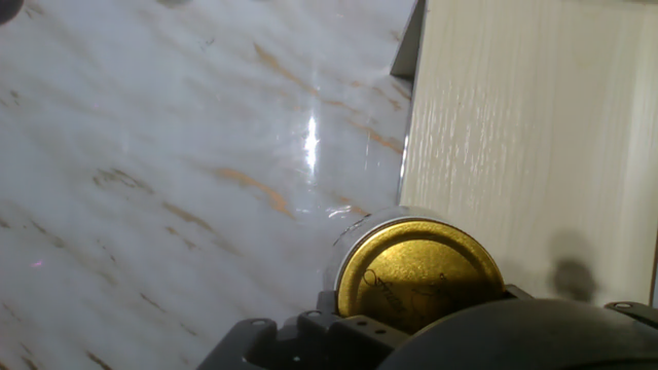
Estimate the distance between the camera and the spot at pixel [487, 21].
303 mm
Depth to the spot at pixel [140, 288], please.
553 mm
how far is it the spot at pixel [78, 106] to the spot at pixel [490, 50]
484 mm
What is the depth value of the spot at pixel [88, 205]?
556 mm
